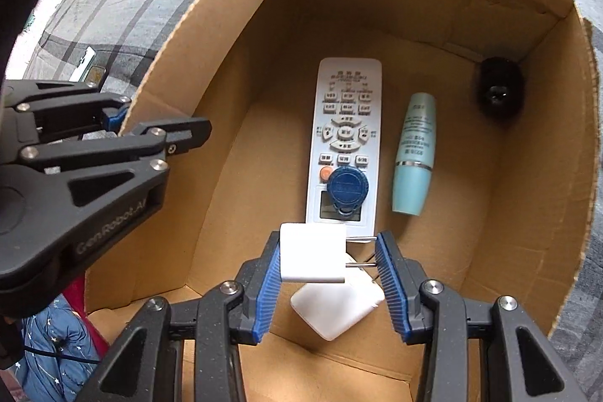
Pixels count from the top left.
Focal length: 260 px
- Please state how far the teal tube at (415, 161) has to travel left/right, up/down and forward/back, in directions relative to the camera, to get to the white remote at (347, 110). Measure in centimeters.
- left by 4.3 cm, up by 3.6 cm and forward by 1.3 cm
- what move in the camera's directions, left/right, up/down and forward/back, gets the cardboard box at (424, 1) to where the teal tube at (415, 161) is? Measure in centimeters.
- left by 1.7 cm, down by 12.3 cm and forward by 0.3 cm
